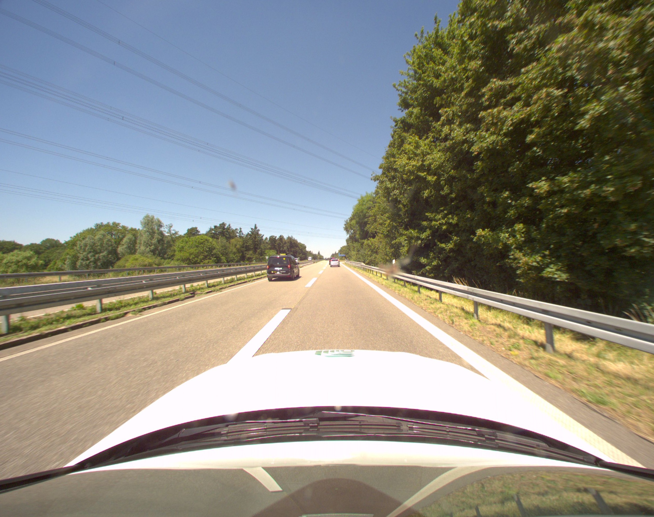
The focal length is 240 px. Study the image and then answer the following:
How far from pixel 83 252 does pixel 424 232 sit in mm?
94240

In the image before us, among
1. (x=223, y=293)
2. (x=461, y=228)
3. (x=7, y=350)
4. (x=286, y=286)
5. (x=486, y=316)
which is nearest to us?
(x=7, y=350)

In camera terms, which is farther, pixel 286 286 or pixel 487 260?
pixel 286 286

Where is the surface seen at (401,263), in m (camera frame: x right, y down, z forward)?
(4.47, 0.39, 15.64)

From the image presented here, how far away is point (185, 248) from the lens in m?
78.3

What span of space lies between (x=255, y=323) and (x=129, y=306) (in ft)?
16.7

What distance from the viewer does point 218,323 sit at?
608 centimetres

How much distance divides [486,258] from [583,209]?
3.68 m

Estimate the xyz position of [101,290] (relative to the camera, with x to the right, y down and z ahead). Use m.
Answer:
(-6.48, 0.93, 6.89)

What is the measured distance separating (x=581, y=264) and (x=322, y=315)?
20.8 feet

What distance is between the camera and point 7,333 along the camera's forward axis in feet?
16.8

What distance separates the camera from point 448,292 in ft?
23.2

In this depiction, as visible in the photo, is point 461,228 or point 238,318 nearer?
point 238,318

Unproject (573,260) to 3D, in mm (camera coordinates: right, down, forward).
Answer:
(5645, 90, 5715)

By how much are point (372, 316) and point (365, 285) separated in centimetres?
774

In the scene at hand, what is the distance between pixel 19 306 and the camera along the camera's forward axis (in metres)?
5.14

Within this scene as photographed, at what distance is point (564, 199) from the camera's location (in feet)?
17.0

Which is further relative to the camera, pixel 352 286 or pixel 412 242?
pixel 352 286

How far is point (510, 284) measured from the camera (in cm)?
838

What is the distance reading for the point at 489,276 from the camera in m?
9.06

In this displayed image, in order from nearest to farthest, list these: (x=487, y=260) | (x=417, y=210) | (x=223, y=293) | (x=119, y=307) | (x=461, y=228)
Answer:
(x=119, y=307), (x=487, y=260), (x=461, y=228), (x=223, y=293), (x=417, y=210)

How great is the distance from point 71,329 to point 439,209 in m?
12.6

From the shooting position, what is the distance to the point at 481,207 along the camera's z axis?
9.42 m
